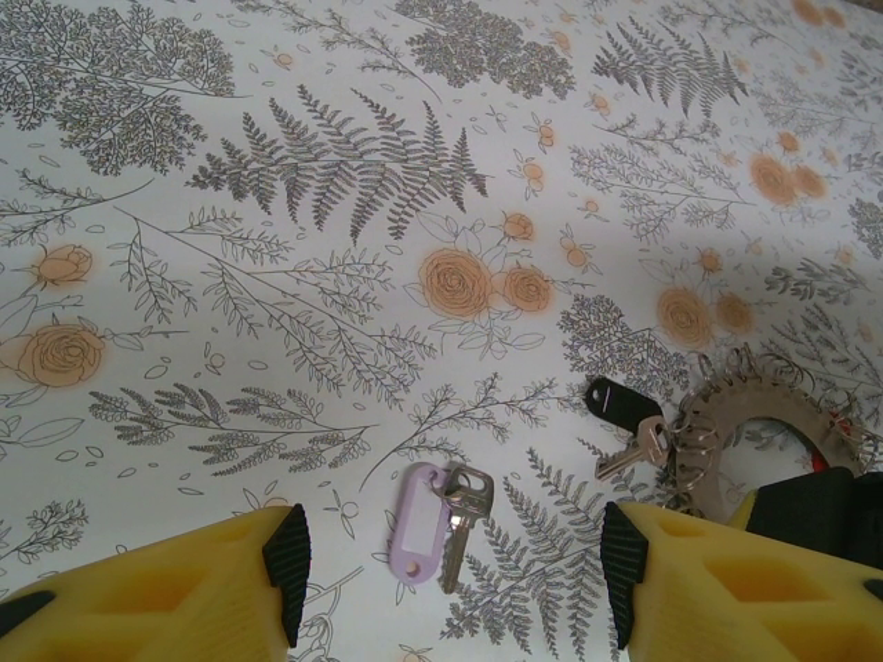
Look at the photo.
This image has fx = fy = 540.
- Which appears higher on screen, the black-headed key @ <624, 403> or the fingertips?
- the black-headed key @ <624, 403>
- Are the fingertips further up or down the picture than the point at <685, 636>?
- up
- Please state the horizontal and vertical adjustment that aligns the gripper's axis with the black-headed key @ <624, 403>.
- right: 9.2 centimeters / down: 8.6 centimeters
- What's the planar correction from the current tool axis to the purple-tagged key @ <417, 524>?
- left: 1.4 centimeters / down: 10.2 centimeters
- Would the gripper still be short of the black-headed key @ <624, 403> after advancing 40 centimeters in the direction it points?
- no
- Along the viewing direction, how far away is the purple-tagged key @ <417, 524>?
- ~22.9 centimeters
